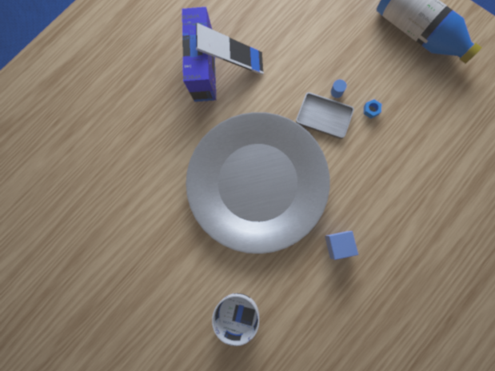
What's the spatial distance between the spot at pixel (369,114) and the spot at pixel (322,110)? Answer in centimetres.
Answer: 7.7
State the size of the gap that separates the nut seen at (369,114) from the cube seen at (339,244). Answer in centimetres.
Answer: 19.7
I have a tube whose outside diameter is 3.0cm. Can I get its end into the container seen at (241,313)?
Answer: Yes.
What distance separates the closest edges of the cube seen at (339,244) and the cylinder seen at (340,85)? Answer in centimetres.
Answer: 23.0
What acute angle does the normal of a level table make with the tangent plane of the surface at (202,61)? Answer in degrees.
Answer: 90
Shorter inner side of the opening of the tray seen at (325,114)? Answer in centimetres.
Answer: 5.5
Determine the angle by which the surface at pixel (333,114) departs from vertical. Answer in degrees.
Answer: 90
